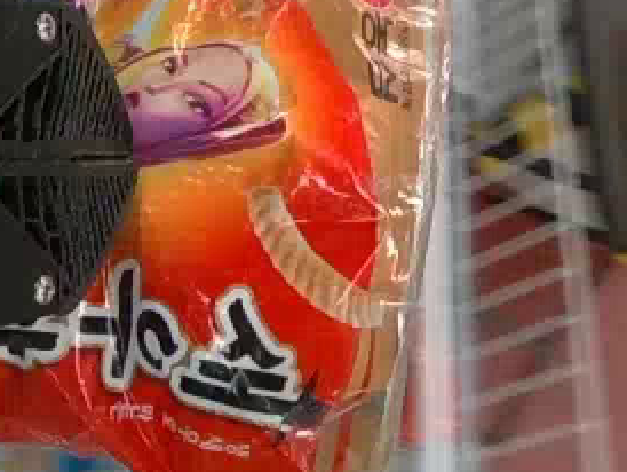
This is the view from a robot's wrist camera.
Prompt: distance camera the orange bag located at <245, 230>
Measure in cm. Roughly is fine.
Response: Estimated at 19 cm.

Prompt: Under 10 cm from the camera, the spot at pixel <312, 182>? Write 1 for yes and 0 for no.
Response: 0

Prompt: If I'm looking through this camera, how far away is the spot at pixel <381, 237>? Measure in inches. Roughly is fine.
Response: Estimated at 8 in.

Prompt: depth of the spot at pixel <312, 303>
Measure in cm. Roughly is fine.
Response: It's 19 cm away.

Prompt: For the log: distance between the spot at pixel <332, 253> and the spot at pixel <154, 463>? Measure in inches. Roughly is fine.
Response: Best guess: 2 in.

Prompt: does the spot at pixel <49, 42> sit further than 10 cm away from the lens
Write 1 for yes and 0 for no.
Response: 1

